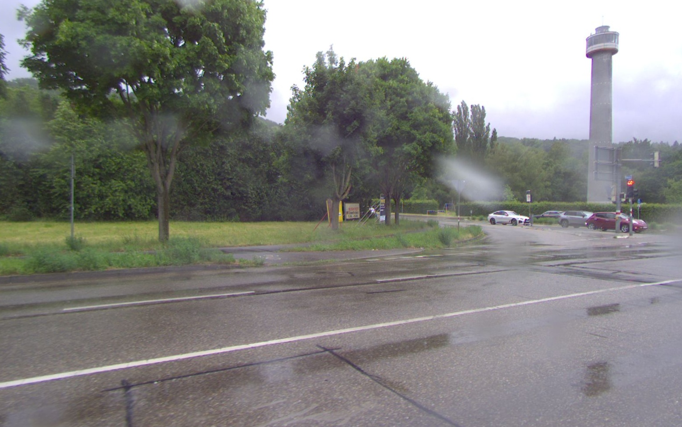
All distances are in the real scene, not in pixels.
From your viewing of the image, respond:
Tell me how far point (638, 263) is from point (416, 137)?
17.2 m

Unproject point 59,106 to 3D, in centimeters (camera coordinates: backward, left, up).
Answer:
(-3853, 2524, 921)

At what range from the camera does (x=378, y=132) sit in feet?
92.2

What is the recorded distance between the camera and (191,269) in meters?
10.9

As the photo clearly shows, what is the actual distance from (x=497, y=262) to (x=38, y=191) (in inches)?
1551

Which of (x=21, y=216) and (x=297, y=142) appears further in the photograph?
(x=21, y=216)

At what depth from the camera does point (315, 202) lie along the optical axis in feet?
166

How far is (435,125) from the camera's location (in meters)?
28.4

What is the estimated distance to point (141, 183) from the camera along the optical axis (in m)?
40.7

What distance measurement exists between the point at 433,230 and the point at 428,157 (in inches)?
449

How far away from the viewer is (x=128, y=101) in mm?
17364

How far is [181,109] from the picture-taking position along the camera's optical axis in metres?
16.1

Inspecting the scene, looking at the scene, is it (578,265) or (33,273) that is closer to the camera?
(33,273)

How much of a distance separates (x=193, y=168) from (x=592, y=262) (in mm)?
39367

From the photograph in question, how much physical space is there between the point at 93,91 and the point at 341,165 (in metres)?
11.5

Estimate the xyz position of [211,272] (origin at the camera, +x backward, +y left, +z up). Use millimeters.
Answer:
(-11410, 3423, -1481)

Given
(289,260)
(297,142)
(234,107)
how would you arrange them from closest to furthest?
1. (289,260)
2. (234,107)
3. (297,142)

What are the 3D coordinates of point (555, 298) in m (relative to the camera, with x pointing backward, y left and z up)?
(-7.37, -3.59, -1.36)

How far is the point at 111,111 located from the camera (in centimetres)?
1530

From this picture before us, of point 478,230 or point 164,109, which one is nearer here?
point 164,109

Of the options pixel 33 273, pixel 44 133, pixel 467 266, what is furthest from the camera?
pixel 44 133

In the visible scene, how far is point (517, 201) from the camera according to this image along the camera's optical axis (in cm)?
6900

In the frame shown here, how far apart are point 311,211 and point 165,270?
39.4 m
